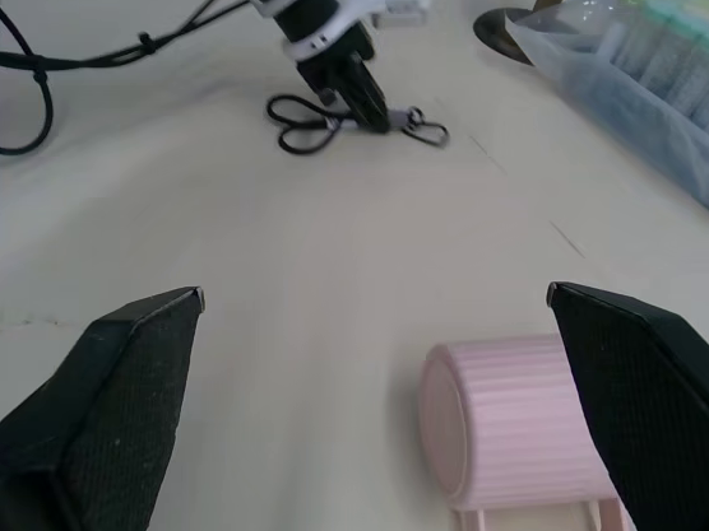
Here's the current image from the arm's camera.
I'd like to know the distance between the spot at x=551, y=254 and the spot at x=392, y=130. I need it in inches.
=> My estimate is 7.1 inches.
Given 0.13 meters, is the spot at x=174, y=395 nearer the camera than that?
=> yes
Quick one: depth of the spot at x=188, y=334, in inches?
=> Estimated at 3.8 inches.
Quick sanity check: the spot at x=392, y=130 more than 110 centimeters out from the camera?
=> no
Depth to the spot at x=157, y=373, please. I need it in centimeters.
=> Estimated at 7.9 centimeters.
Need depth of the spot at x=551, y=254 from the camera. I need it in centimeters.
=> Its depth is about 38.4 centimeters.
